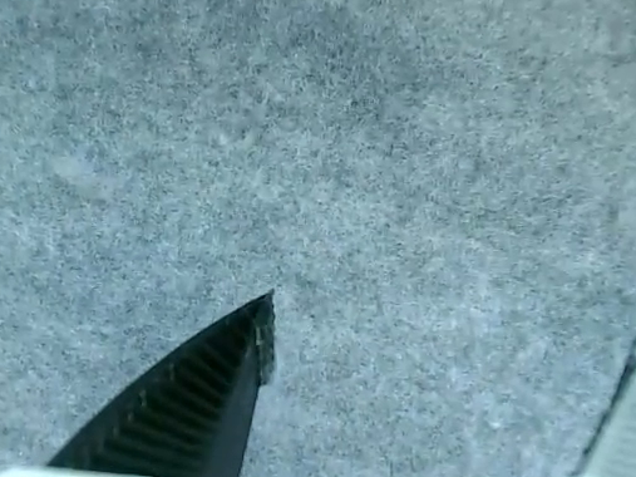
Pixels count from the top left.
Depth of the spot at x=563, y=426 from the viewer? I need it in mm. The spot at x=563, y=426 sits about 188mm away.
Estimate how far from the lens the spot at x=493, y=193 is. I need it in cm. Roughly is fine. Roughly 17cm from the viewpoint.
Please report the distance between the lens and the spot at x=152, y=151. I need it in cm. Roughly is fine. 18cm, roughly.
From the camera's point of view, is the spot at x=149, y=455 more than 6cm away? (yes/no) Yes
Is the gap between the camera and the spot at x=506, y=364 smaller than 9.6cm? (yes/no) No
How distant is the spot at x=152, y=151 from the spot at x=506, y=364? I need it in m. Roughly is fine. Looks like 0.13m.
